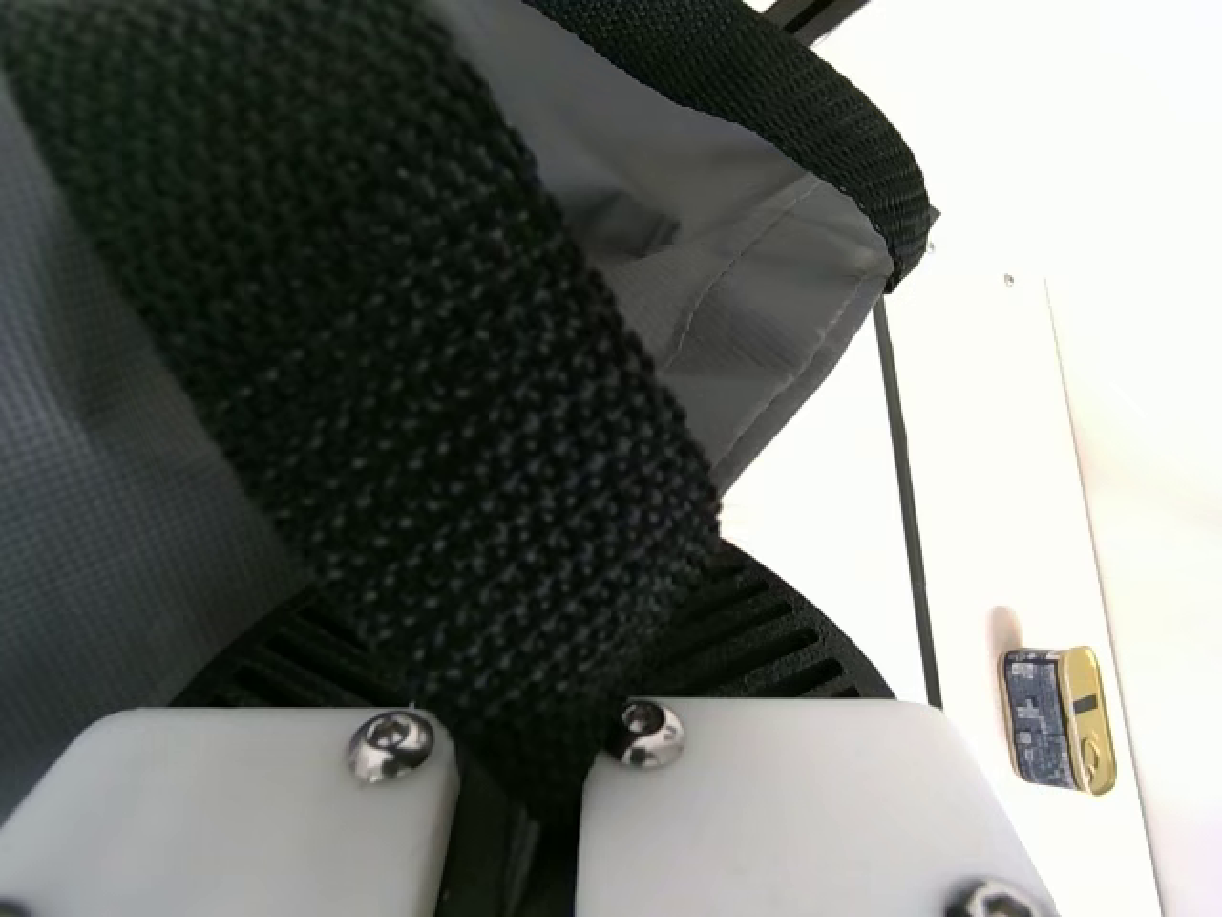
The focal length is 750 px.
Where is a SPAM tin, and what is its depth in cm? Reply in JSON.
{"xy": [1064, 719], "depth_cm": 49.5}
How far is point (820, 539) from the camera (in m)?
0.453
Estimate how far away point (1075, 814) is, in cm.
56.5
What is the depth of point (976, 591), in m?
0.543
